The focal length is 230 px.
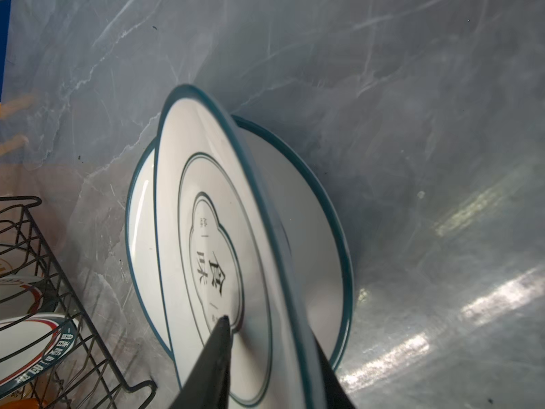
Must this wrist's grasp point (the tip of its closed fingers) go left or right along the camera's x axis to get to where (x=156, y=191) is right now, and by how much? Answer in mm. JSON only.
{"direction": "left", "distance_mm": 79}

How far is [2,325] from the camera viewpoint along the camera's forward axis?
0.778 feet

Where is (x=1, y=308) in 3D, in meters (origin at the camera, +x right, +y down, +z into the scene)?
(-0.295, 0.107, 0.243)

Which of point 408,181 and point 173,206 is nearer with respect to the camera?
point 408,181

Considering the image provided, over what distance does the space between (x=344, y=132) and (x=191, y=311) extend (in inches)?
5.31

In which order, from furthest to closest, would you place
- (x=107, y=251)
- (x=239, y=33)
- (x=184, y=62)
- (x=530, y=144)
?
(x=107, y=251), (x=184, y=62), (x=239, y=33), (x=530, y=144)

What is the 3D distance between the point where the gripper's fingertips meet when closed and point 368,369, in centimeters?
7.6

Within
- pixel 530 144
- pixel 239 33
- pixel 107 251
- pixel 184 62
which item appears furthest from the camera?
pixel 107 251

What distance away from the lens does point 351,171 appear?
119 millimetres

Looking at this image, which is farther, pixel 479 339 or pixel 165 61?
pixel 165 61

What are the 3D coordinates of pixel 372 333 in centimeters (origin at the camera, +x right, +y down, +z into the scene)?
(5.3, 6.5, 12.7)

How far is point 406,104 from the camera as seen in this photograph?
0.10 m

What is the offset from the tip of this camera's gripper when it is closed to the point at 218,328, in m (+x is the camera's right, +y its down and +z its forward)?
(-0.016, -0.005, -0.011)

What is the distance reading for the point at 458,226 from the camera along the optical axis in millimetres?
103

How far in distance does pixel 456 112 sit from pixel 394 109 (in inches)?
0.92

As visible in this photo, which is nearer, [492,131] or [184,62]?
[492,131]

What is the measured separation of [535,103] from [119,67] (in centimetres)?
26.8

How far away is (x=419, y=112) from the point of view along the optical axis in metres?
0.10

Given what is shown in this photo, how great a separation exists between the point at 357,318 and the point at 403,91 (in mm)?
110

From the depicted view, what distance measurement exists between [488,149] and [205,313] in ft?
0.50

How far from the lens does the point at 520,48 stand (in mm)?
86

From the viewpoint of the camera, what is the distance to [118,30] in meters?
0.19

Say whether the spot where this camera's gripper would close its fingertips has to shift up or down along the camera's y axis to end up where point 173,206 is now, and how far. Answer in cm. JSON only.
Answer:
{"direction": "up", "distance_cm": 4.7}

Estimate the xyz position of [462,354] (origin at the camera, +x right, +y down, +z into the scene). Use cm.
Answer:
(8.7, 6.4, 10.9)

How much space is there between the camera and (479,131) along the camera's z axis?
95mm

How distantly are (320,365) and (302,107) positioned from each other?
0.11 m

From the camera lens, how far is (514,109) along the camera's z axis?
90mm
